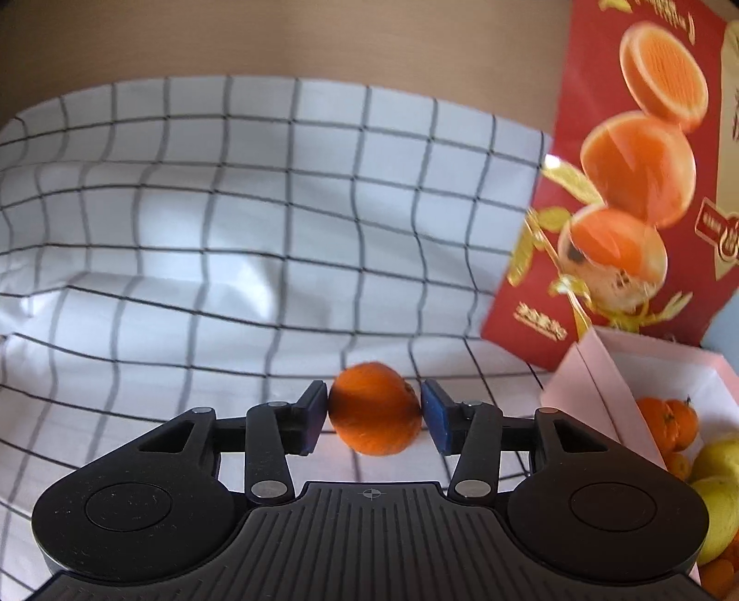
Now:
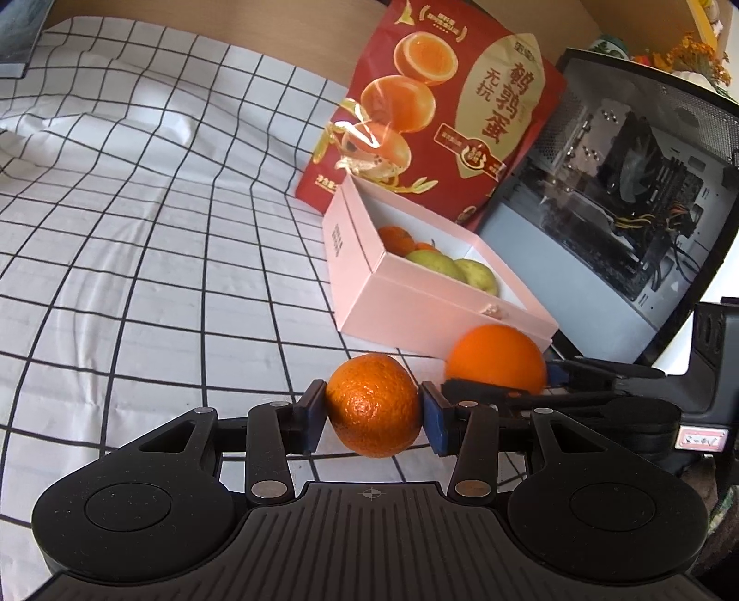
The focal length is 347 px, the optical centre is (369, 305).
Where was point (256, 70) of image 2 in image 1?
[365, 119]
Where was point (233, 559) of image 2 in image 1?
on the gripper
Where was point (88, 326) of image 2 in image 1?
out of view
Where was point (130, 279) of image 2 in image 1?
out of view
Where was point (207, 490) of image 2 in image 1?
on the gripper
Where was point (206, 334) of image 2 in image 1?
out of view
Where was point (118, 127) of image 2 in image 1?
[129, 308]
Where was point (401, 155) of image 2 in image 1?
[656, 266]
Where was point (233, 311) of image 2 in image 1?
out of view
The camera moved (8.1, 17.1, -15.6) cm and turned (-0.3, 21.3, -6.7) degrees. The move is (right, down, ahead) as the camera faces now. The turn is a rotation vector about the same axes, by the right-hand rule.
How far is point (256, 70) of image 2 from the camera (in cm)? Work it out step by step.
Match in image 1: (365, 119)
Lens distortion: too large to triangulate
Estimated depth ≈ 35.2 cm
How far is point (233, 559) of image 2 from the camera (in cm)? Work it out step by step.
Match in image 1: it moves with the camera, so can't triangulate
Estimated depth ≈ 4.1 cm
